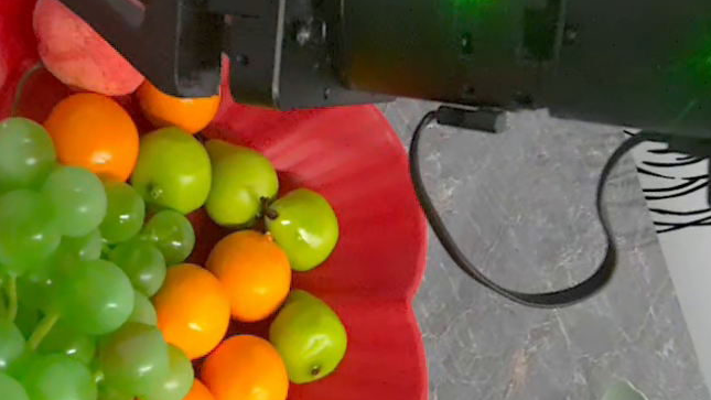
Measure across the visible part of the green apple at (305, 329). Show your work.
Real size ≈ 3.2 cm
Edge pixels: (289, 296), (328, 374)
Apparent size = √((328 - 289)² + (374 - 296)²) = 87 px
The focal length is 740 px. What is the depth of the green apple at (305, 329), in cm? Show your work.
Distance = focal length · real size / apparent size = 740 · 3.2 / 87 = 27.2 cm
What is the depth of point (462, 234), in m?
0.428
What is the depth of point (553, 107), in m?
0.180
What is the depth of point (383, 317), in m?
0.300
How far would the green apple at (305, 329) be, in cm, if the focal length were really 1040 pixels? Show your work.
Distance = focal length · real size / apparent size = 1040 · 3.2 / 87 = 38.3 cm
